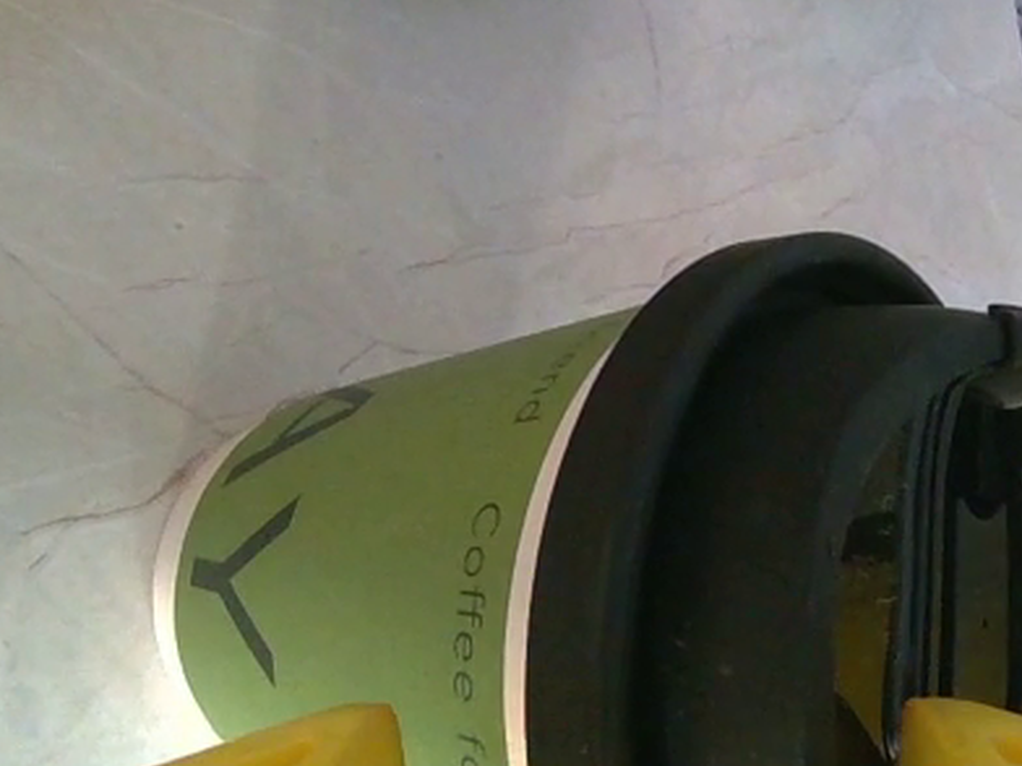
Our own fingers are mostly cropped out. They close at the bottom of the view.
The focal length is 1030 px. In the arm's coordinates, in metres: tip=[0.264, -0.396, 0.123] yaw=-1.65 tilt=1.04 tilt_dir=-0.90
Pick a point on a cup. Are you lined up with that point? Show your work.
Cup: at (421, 577)
Spot straight below the gripper: (645, 757)
Gap right in the picture ≈ -0.003 m
Gap up in the picture ≈ 0.016 m
Picture right, in the arm's axes = (cos(yaw), sin(yaw)) = (cos(-1.65), sin(-1.65)) = (-0.079, -0.997)
Picture up, in the arm's axes = (-sin(yaw), cos(yaw)) = (0.997, -0.079)
Move = gap right * picture right + gap up * picture up = -0.003 * (-0.079, -0.997) + 0.016 * (0.997, -0.079) = (0.016, 0.002) m
New position = tip + move = (0.264, -0.396) + (0.016, 0.002) = (0.280, -0.394) m
Length of the move = sqrt(0.016^2 + 0.002^2) = 0.016 m
Lined up (within 0.02 m)? 0.016 < 0.02, so yes
